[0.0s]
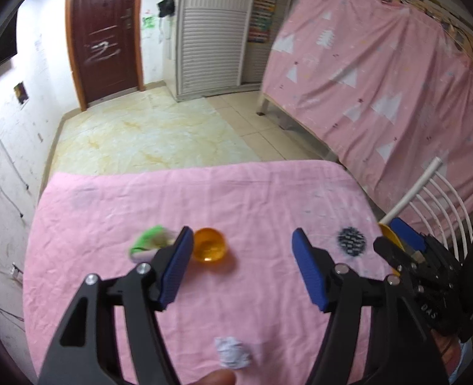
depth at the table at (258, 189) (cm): 27.4
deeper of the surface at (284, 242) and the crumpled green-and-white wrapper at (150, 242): surface at (284, 242)
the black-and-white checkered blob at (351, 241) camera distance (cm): 23.8
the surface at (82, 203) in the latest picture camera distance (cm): 21.6
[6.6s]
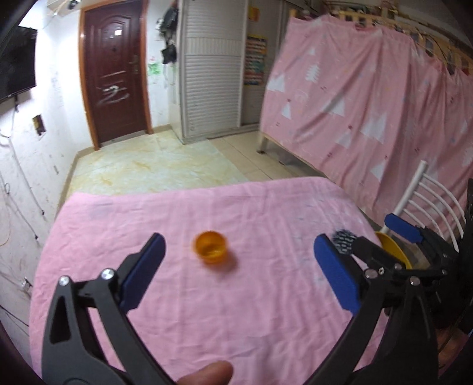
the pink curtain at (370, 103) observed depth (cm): 91.7
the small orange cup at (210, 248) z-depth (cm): 22.1
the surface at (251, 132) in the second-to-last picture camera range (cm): 161.0
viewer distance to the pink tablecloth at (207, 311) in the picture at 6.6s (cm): 16.1
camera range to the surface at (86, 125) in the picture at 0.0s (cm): 147.4
